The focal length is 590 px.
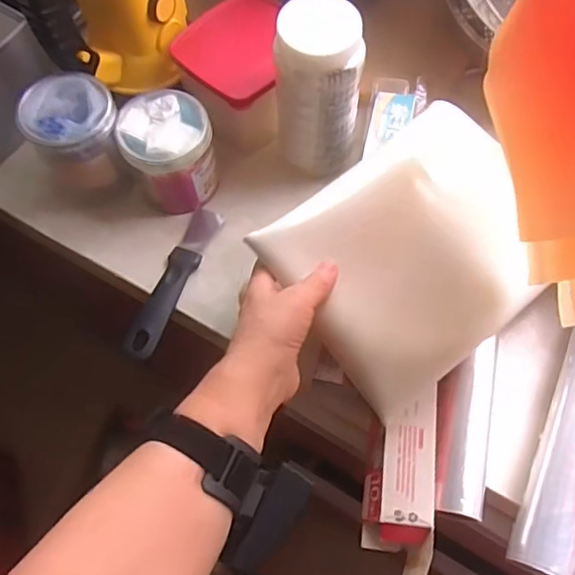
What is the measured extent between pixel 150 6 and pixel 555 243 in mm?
423

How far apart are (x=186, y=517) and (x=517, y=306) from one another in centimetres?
30.7

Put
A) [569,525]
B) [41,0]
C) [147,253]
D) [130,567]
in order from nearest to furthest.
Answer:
[130,567], [569,525], [41,0], [147,253]

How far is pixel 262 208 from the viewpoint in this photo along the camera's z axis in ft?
2.017

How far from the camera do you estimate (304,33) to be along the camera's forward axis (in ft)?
1.548

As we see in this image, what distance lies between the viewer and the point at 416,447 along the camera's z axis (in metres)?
0.456

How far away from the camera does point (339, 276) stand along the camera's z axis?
0.452 m

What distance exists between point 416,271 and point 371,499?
0.602 ft

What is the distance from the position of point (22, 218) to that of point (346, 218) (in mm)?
337

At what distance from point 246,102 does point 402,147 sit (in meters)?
0.155

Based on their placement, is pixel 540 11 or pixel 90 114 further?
pixel 90 114

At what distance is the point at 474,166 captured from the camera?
1.648 feet

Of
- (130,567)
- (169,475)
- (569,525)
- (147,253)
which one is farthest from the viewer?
(147,253)

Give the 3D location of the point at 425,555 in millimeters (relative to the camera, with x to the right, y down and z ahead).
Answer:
(102, 198, 429)

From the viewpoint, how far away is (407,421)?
1.529ft

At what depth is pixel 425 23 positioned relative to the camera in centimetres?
64.7

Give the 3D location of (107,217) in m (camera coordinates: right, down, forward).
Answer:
(-0.182, -0.072, 0.606)

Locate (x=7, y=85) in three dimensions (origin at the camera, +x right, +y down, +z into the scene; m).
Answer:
(-0.274, -0.198, 0.591)

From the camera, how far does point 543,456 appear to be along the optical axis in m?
0.457

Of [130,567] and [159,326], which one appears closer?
[130,567]

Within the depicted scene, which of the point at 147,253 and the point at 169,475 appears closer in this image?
the point at 169,475

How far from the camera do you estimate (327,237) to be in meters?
0.455

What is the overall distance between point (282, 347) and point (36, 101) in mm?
340
